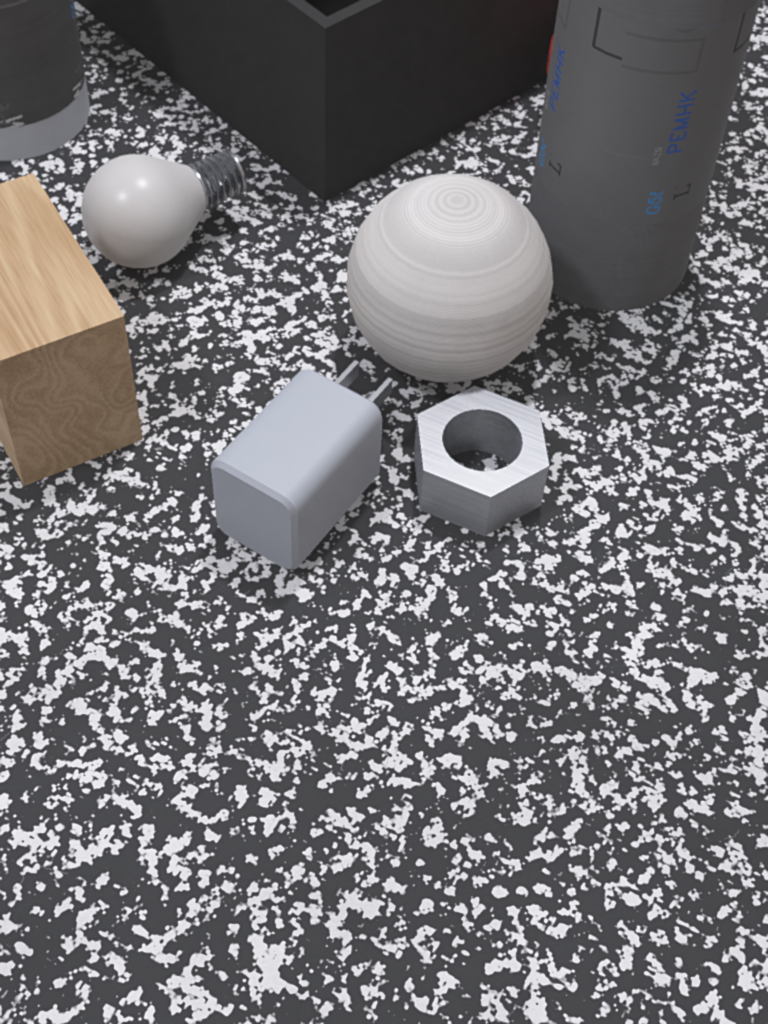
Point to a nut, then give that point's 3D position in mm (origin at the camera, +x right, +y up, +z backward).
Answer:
(488, 433), at (33, 25, -463)

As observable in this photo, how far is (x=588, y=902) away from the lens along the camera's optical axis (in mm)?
380

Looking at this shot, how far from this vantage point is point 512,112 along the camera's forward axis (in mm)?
576

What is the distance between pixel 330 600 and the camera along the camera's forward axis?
17.09 inches

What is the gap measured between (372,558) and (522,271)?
0.326 ft

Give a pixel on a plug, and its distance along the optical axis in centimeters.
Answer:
(299,465), 41.9 centimeters

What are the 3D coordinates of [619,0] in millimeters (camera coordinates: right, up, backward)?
(68, 147, -418)

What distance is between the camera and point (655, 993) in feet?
1.202

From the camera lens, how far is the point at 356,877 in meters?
0.382

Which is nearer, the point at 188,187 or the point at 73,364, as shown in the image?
the point at 73,364

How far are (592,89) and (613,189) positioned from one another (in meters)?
0.036

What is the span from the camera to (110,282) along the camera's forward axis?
1.677 ft

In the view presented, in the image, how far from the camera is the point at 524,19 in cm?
55.3

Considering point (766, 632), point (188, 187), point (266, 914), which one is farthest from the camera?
point (188, 187)

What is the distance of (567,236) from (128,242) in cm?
14.9

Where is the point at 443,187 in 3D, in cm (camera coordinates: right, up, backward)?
(1.8, 10.0, -44.8)

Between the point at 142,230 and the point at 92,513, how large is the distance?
4.06 inches

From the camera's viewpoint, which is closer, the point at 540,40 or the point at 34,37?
the point at 34,37

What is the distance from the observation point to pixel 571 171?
47.3cm
